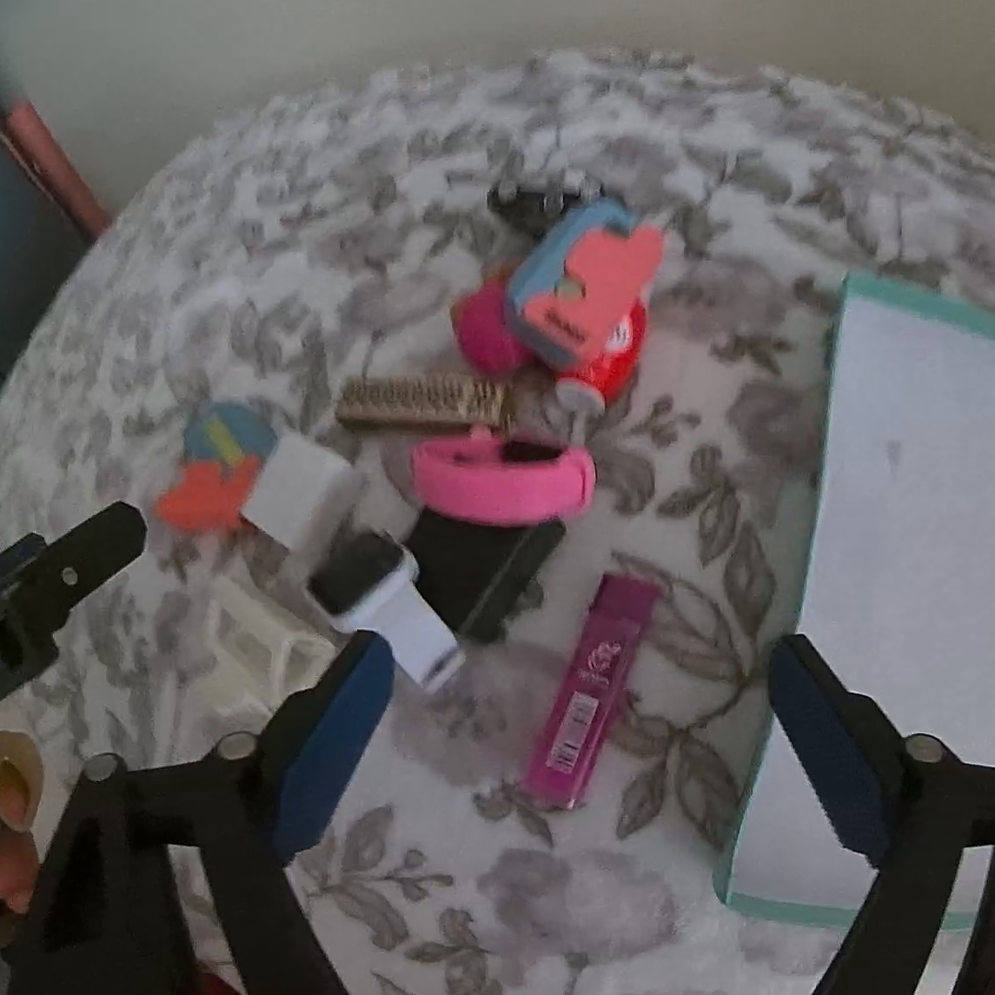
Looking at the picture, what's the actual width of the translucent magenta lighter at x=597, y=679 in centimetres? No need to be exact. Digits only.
2
